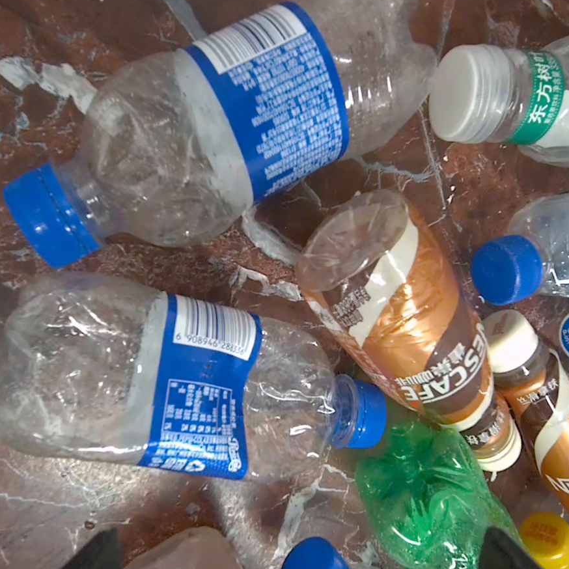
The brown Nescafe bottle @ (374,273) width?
2.0 inches, roughly.
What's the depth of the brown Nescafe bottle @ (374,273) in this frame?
That's 6.5 inches.
